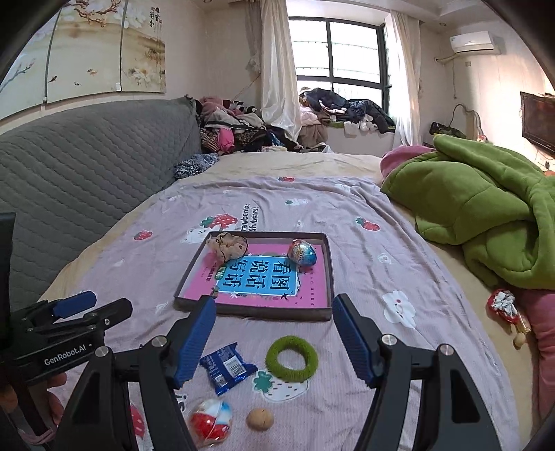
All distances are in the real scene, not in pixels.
Operator: dist the spot at pixel <325, 292> to the spot at pixel <332, 180>?
Robot: The distance is about 66.2 cm.
Operator: dist the spot at pixel <334, 133> to the spot at pixel <244, 307>?
Robot: The distance is about 272.9 cm.
Operator: dist the spot at pixel <307, 377> to the spot at pixel <370, 198>?
Robot: The distance is about 64.3 cm.
Operator: At what distance from the camera does the spot at pixel <244, 307> appear?
Robot: It's about 35.7 cm away.
Operator: Would you say the spot at pixel <334, 133> or the spot at pixel <332, 180> is farther from the camera?
Robot: The spot at pixel <334, 133> is more distant.
